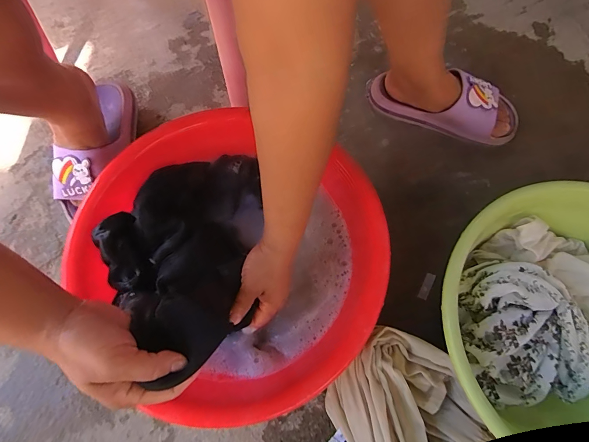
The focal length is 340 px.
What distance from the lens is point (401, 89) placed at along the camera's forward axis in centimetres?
52.1

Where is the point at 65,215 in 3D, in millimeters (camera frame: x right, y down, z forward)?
(-350, -8, 555)

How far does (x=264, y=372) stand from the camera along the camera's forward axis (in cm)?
42.1

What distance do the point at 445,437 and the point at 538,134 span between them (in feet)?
1.652

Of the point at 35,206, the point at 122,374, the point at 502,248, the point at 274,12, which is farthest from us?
the point at 35,206

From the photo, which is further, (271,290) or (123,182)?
(123,182)

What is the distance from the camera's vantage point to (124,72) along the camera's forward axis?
0.640 metres

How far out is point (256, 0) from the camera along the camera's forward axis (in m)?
0.229

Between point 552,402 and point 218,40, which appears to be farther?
point 218,40

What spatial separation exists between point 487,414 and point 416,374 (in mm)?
85

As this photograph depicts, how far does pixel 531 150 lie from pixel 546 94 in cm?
12.6

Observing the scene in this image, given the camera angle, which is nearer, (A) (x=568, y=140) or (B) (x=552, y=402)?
(B) (x=552, y=402)

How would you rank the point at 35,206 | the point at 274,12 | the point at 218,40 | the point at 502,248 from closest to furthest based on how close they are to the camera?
the point at 274,12 < the point at 502,248 < the point at 218,40 < the point at 35,206

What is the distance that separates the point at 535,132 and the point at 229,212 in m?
0.535

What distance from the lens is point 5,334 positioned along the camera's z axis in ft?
0.860

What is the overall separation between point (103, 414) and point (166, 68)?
1.829ft

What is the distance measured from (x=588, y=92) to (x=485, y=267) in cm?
41.6

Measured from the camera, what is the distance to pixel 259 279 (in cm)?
39.1

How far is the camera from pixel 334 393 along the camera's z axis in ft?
1.418

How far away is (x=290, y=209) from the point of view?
34.1cm

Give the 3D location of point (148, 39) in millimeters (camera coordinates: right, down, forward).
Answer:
(-273, -344, 671)

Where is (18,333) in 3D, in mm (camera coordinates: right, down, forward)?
(-199, 82, 265)

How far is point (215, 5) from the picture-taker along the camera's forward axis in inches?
18.55
